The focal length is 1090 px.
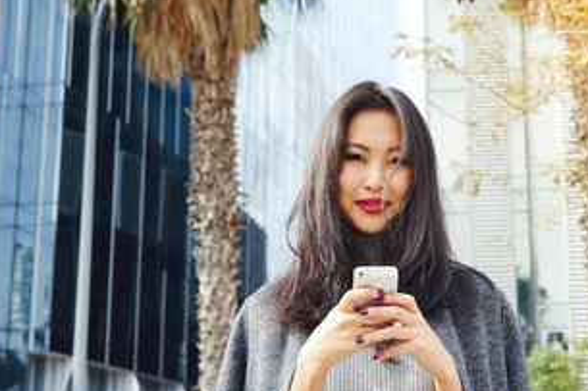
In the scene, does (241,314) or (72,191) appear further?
(72,191)

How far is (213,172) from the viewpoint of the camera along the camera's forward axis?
12.4m

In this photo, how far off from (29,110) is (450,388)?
84.2 feet

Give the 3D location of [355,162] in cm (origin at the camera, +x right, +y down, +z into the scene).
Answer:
(11, -6, 188)

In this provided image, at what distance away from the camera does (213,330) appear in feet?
38.6

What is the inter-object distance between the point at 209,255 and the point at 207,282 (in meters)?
0.31

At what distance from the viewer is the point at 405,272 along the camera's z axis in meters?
1.81

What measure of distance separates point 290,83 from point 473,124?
29277 mm

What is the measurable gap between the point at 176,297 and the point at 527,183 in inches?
470

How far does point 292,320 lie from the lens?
183cm

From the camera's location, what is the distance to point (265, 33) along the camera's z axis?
1475cm

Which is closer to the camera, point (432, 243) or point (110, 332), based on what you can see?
point (432, 243)

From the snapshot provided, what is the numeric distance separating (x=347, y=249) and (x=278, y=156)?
118 feet

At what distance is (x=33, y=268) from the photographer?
1013 inches

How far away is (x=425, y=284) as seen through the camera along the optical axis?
1.82 m

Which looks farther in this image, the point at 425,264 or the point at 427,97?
the point at 427,97

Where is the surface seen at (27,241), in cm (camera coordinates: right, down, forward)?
(-614, 108, 2581)

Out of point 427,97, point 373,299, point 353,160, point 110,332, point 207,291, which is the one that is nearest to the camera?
point 373,299

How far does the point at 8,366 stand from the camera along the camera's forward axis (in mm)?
25061

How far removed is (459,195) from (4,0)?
1191 centimetres

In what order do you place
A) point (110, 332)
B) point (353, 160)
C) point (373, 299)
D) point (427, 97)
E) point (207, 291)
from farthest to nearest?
point (110, 332) > point (427, 97) > point (207, 291) > point (353, 160) > point (373, 299)

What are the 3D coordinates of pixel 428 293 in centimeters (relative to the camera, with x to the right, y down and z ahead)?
(23, 17, 182)

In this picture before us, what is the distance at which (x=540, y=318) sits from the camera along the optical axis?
23.2 m
